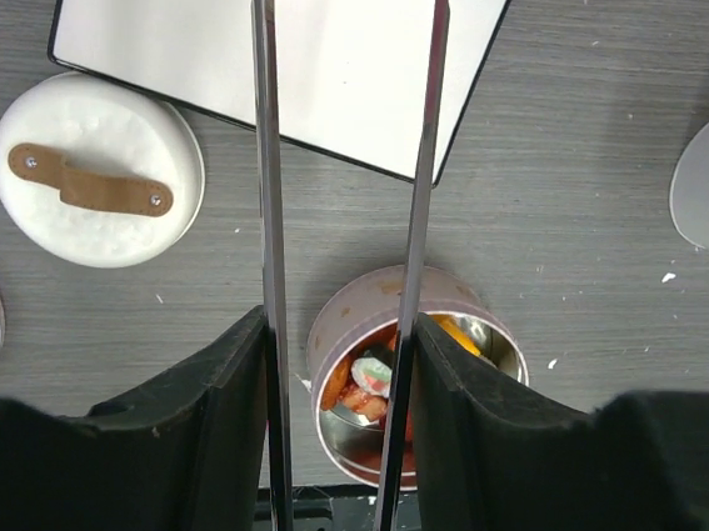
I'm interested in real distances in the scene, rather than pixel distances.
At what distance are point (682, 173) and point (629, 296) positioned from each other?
3.76 inches

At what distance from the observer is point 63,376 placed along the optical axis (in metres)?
0.327

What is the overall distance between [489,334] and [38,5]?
13.26 inches

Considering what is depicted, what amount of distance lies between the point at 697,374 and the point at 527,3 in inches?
13.12

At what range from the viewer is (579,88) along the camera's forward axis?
30.4 cm

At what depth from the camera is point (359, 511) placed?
16.35 inches

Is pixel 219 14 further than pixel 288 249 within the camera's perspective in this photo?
No

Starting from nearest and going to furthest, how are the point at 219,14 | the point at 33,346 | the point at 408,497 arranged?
the point at 219,14 → the point at 33,346 → the point at 408,497

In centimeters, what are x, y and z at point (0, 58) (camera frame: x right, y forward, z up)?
(-18.6, 25.1, 10.9)

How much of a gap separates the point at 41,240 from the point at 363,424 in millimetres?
243

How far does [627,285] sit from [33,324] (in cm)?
41.5

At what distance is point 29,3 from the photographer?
9.58 inches

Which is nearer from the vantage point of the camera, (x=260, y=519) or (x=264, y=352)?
(x=264, y=352)

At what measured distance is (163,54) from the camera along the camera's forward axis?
244mm

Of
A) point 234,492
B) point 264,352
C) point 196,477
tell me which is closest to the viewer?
point 196,477

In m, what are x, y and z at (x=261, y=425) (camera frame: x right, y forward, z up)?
(-0.023, 0.121, -0.040)

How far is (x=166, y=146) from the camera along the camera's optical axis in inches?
10.20

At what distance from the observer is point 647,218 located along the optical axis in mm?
347

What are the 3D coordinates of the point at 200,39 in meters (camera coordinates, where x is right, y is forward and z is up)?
(-0.078, 0.246, 0.115)

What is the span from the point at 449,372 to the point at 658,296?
0.351 m

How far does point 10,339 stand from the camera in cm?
31.1

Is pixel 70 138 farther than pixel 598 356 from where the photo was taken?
No

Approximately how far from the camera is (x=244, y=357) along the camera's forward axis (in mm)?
103
